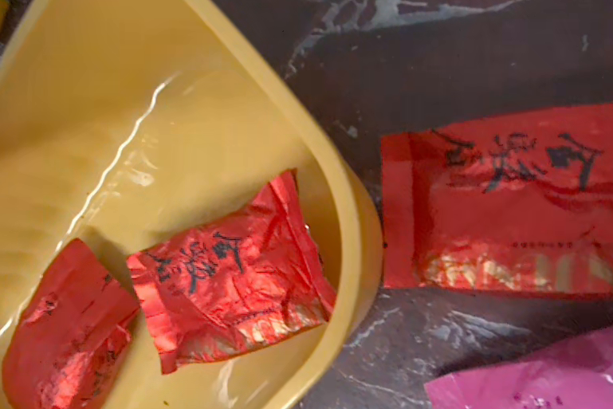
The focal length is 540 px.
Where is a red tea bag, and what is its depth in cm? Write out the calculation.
Position in the image: (230, 285)
Edge pixels: (211, 222), (254, 349)
Size in the image = sqrt((254 - 211)^2 + (349 - 222)^2) = 134 px
Real size: about 4.9 cm
Depth = focal length * real size / size in the image = 540 * 4.9 / 134 = 19.7 cm
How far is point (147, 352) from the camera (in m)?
0.264
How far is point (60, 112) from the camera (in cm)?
22.3
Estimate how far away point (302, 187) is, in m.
0.224
